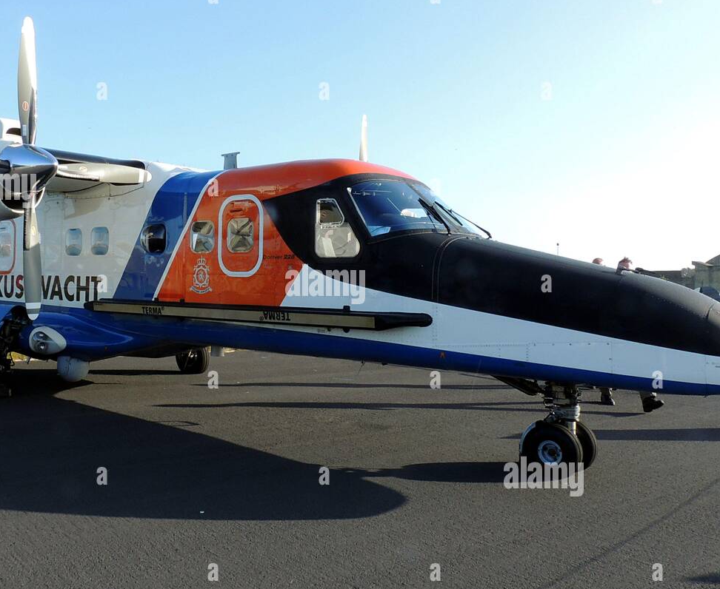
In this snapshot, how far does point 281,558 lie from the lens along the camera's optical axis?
407 cm

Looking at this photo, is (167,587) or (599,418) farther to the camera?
(599,418)

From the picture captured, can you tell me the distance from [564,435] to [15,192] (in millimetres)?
6417

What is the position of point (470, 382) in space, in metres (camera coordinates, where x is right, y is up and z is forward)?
(1.90, -1.54, 12.11)

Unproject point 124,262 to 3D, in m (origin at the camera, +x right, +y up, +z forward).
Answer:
(-2.97, 0.41, 8.60)

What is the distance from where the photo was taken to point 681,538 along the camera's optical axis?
4.53 m

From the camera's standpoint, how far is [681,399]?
10.4 metres

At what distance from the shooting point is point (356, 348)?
21.5 ft

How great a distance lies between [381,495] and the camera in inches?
213

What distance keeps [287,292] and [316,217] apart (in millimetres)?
800

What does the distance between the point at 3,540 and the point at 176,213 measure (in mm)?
4577

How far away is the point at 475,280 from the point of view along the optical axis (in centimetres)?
595

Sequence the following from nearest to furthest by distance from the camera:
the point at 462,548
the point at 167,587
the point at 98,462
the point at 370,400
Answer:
1. the point at 167,587
2. the point at 462,548
3. the point at 98,462
4. the point at 370,400

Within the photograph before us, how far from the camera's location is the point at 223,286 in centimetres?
742

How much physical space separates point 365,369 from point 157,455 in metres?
7.56

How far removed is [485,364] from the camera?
5.91 metres

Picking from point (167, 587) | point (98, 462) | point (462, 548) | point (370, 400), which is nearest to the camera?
point (167, 587)

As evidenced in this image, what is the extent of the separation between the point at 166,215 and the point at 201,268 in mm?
995

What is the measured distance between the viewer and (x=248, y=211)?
24.0ft

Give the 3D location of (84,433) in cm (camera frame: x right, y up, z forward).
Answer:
(-307, -155, 753)

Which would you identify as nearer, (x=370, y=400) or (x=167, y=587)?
(x=167, y=587)

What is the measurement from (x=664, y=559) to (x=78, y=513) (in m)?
3.88

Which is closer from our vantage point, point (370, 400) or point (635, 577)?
point (635, 577)
